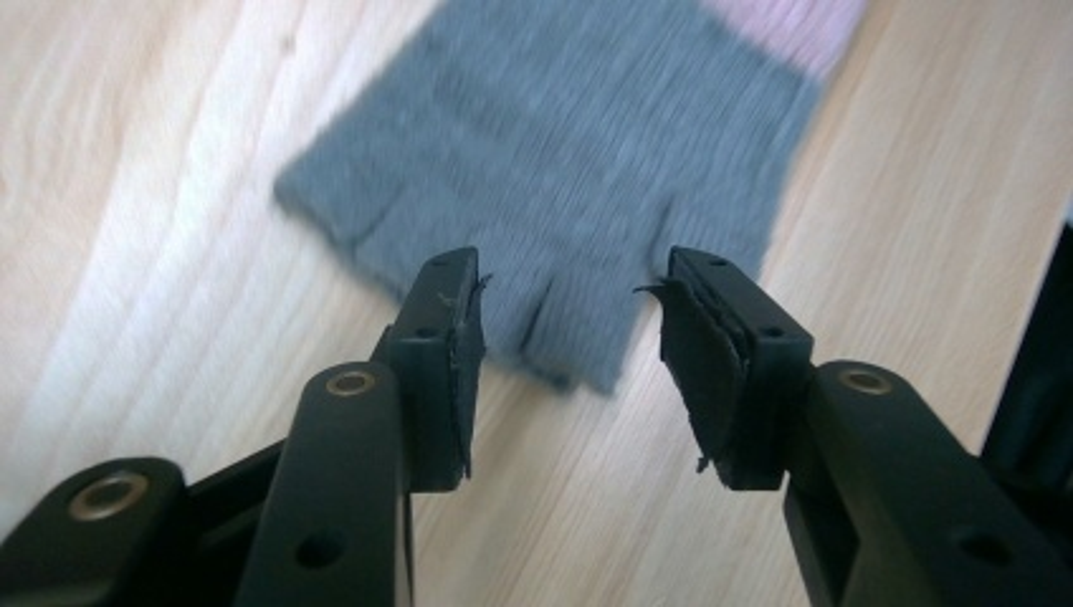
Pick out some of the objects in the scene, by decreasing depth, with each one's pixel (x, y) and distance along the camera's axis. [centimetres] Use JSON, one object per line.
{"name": "gray cloth", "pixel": [573, 145], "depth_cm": 15.8}
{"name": "black object", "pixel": [320, 514], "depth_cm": 6.1}
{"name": "black object", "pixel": [884, 507], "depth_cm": 6.1}

